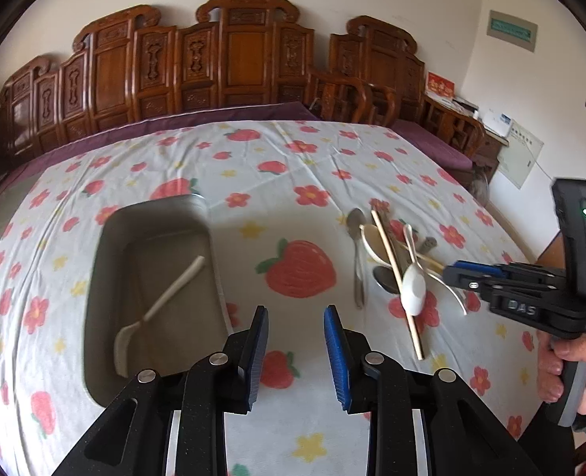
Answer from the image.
| relative depth the spot at pixel <493, 242> wrt the spot at pixel <242, 297> | 122 mm. |
| relative depth the spot at pixel <265, 214> wrt the spot at pixel <237, 246> | 45 mm. |
| relative depth the spot at pixel <356, 224> wrt the spot at pixel <164, 339> | 122 mm. |
| depth to the spot at pixel <278, 210> | 325 mm. |
| measured distance the spot at pixel <242, 297> to the spot at pixel <164, 339> | 86 mm. |
